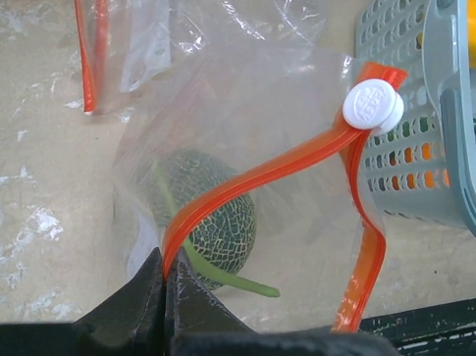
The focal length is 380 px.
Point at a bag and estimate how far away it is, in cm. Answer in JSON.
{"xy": [153, 7], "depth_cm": 39.5}
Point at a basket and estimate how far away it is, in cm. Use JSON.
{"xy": [431, 172], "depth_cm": 28.7}
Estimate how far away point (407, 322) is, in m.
0.412
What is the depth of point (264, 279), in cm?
39.8
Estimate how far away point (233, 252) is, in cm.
28.3
